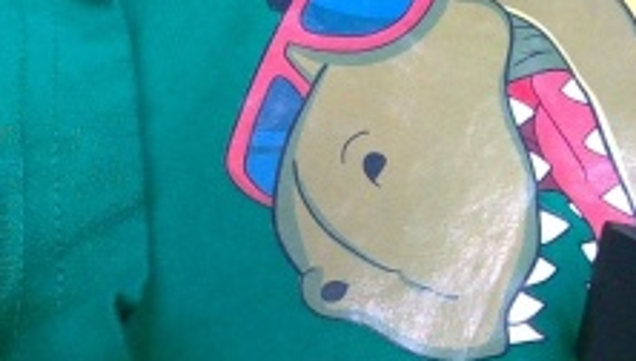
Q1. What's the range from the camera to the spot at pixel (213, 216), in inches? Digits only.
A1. 3.7

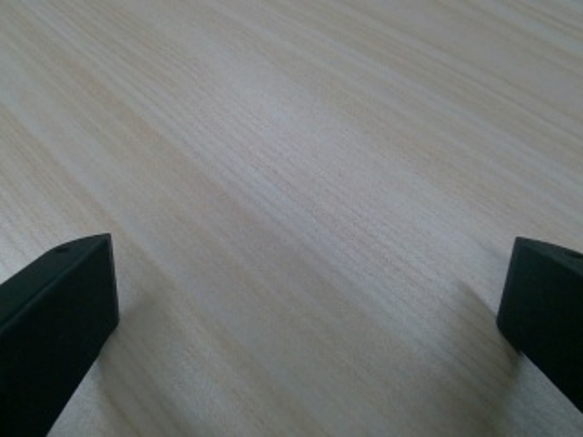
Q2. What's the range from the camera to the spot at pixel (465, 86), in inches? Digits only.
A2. 5.2

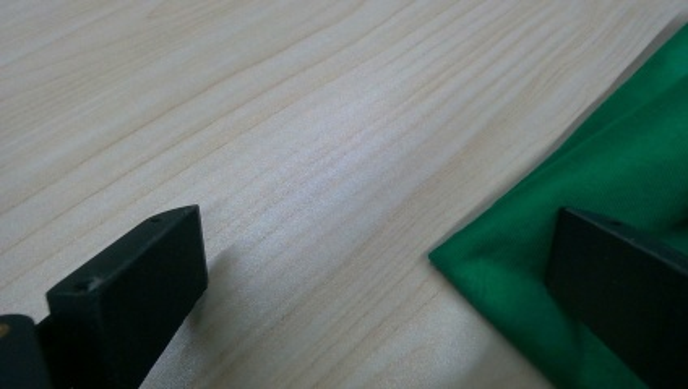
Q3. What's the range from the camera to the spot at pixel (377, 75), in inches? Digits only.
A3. 5.3

